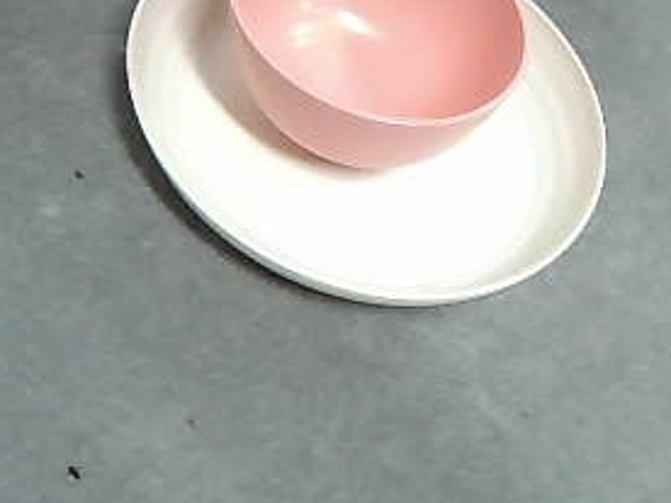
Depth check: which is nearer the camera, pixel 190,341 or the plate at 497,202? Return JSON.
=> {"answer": "pixel 190,341"}
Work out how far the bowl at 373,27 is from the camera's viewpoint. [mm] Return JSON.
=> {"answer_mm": 496}
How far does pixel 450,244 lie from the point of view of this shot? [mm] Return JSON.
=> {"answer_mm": 447}
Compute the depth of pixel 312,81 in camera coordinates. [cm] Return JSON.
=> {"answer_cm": 47.6}
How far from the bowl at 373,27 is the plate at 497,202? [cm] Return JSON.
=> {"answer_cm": 9.8}
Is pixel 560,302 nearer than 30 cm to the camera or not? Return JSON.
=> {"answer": false}
